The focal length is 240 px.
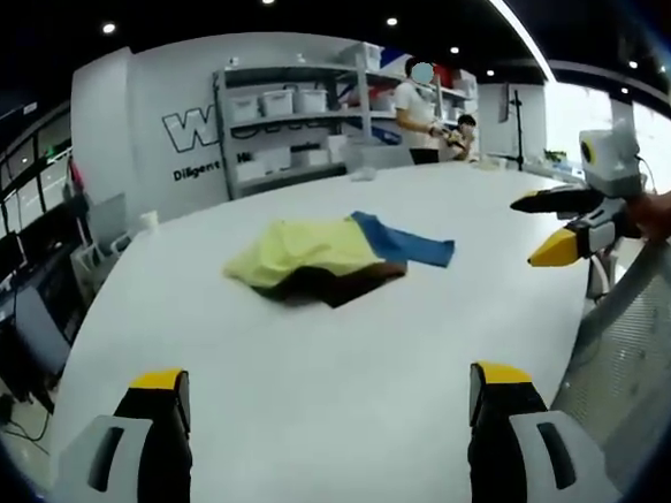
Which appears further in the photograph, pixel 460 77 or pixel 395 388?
pixel 460 77

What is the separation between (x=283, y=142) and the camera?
8.737 feet

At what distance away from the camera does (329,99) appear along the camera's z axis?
278.2cm

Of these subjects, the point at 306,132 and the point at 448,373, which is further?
the point at 306,132

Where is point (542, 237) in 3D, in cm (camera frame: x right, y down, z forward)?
(48.0, -3.6, 41.5)

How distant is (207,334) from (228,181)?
251.2cm

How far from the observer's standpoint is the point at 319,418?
168 millimetres

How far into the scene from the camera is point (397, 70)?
10.479 ft

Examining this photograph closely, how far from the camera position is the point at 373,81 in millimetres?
2691

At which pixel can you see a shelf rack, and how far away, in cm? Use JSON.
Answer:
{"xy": [295, 114], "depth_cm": 201.4}

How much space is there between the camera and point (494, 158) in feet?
4.985

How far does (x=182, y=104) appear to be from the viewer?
1872mm

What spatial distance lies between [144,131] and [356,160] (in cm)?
222.5

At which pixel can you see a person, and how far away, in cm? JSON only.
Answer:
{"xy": [421, 114], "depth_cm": 152.6}

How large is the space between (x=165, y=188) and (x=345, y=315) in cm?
264.3

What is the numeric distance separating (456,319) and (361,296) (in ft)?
0.417

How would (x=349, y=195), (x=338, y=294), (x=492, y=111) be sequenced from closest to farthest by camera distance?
1. (x=338, y=294)
2. (x=349, y=195)
3. (x=492, y=111)

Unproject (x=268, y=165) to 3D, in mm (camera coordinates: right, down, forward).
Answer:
(-677, -881, 2318)

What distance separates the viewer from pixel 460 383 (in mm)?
177
